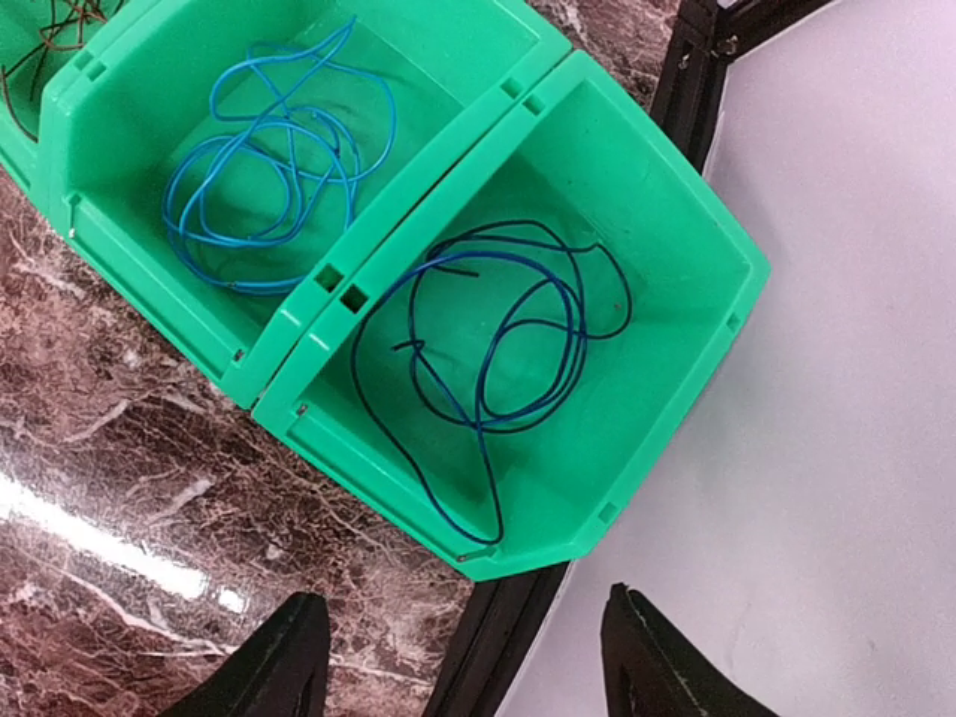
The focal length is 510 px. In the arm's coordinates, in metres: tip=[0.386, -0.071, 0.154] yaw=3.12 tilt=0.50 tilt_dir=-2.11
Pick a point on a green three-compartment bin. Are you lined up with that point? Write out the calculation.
Green three-compartment bin: pixel (516, 130)
Going straight down, the gripper lands at: (399, 495)
Error right in the picture ≈ 0.033 m
Error up in the picture ≈ 0.126 m
Picture right, in the arm's axes = (cos(yaw), sin(yaw)) = (cos(3.12), sin(3.12)) = (-1.000, 0.022)
Picture up, in the arm's axes = (-sin(yaw), cos(yaw)) = (-0.022, -1.000)
Move = error right · picture right + error up · picture up = 0.033 · (-1.000, 0.022) + 0.126 · (-0.022, -1.000) = (-0.036, -0.125) m
Goal = tip + move = (0.386, -0.071) + (-0.036, -0.125) = (0.350, -0.196) m
Length of the move = √((-0.036)² + (-0.125)²) = 0.130 m
Lined up (within 0.02 m)? 0.130 ≥ 0.02, so no
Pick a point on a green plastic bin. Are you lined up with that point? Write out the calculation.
Green plastic bin: pixel (575, 160)
Going straight down, the gripper lands at: (399, 495)
Error right in the picture ≈ 0.077 m
Error up in the picture ≈ 0.137 m
Picture right, in the arm's axes = (cos(yaw), sin(yaw)) = (cos(3.12), sin(3.12)) = (-1.000, 0.022)
Picture up, in the arm's axes = (-sin(yaw), cos(yaw)) = (-0.022, -1.000)
Move = error right · picture right + error up · picture up = 0.077 · (-1.000, 0.022) + 0.137 · (-0.022, -1.000) = (-0.080, -0.135) m
Goal = tip + move = (0.386, -0.071) + (-0.080, -0.135) = (0.306, -0.206) m
Length of the move = √((-0.080)² + (-0.135)²) = 0.157 m
Lined up (within 0.02 m)? 0.157 ≥ 0.02, so no
